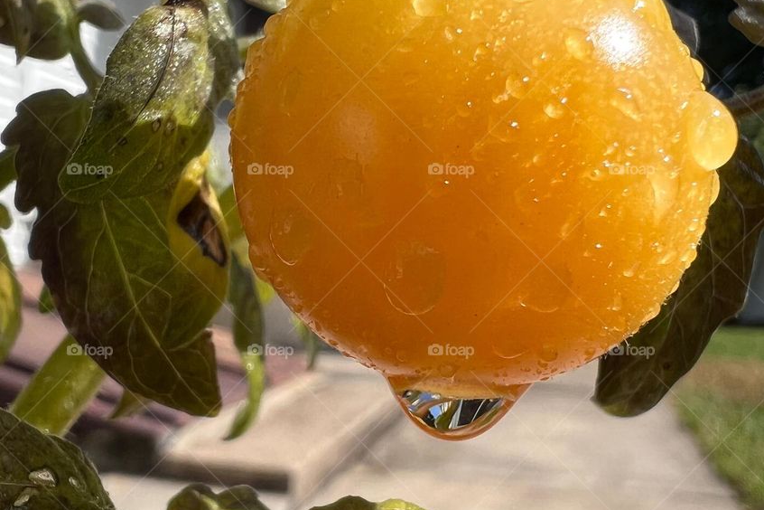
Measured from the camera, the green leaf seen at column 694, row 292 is 10.2 cm away.
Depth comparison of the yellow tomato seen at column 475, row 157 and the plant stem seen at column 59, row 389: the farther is the plant stem.
